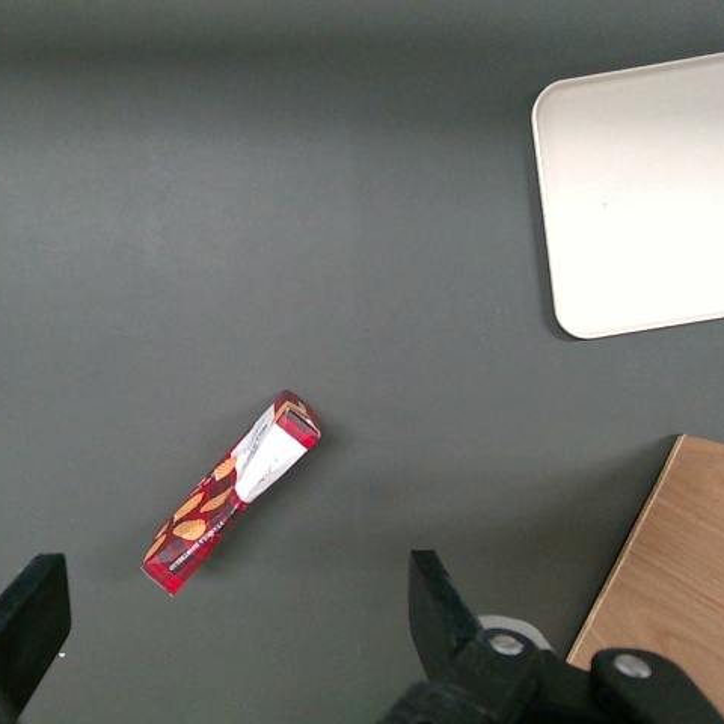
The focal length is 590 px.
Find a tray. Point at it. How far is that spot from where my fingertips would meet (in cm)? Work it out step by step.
Where the fingertips would meet: pixel (234, 557), depth ≈ 16.3 cm
Tray: pixel (650, 196), depth ≈ 60.6 cm
Ahead = object depth - fingertip depth = 60.6 - 16.3 = 44.3 cm
Right of the fingertips ≈ 40.1 cm
Down from the fingertips ≈ -23.3 cm
Straight-line distance = sqrt(ahead^2 + right^2 + down^2) = sqrt(44.3^2 + 40.1^2 + (-23.3)^2) = 64.1 cm
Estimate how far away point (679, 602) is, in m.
0.55
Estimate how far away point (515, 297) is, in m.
0.62
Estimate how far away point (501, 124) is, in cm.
60.5
